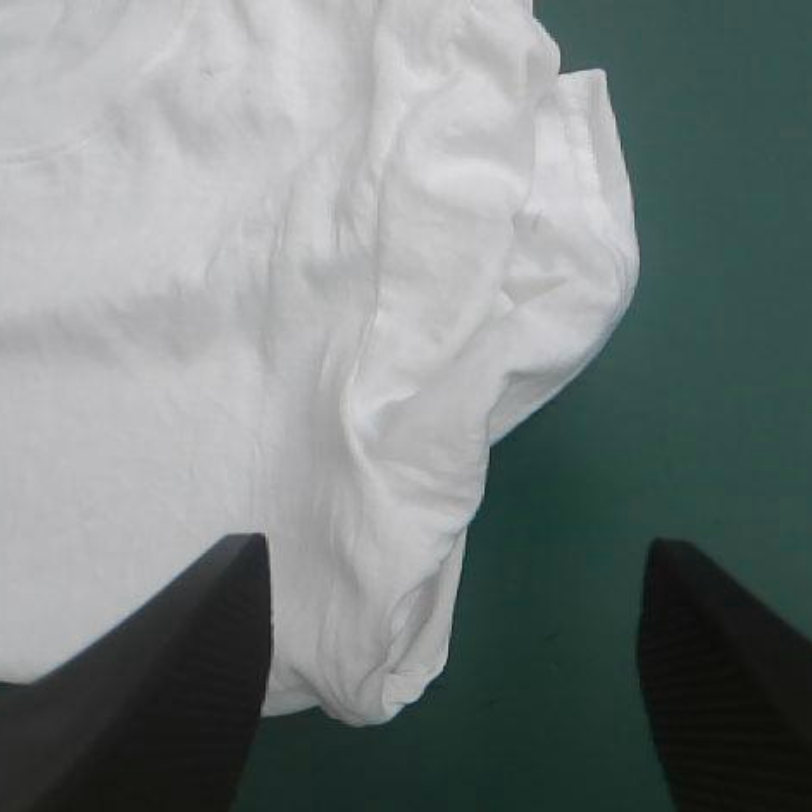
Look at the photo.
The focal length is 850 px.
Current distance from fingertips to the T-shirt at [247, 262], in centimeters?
20.3 cm

